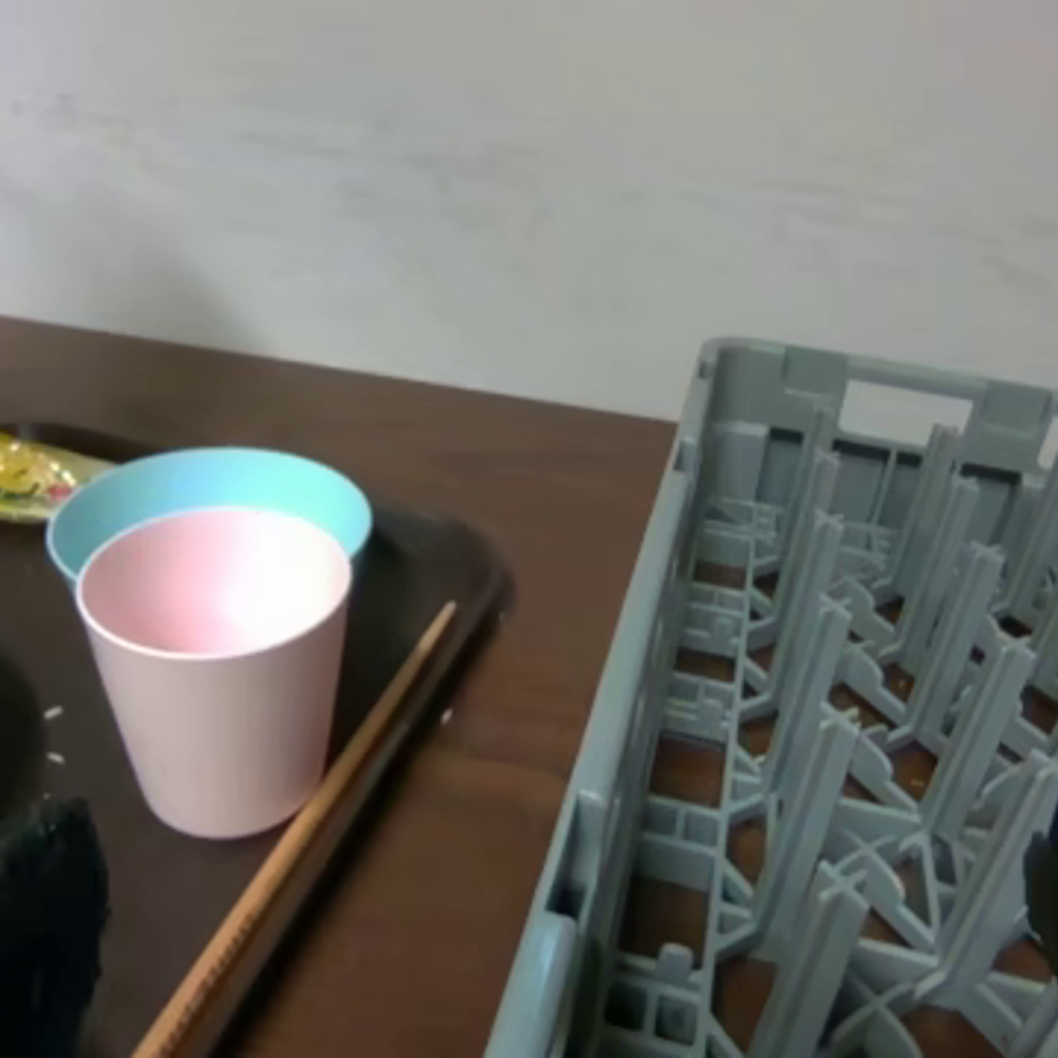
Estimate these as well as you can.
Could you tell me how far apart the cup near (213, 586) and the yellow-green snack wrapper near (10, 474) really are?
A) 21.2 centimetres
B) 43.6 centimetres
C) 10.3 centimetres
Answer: A
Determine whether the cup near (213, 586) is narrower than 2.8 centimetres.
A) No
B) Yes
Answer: A
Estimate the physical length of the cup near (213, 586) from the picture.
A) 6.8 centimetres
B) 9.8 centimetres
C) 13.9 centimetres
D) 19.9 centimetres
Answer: B
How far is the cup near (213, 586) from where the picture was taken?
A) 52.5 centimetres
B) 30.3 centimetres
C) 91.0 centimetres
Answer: B
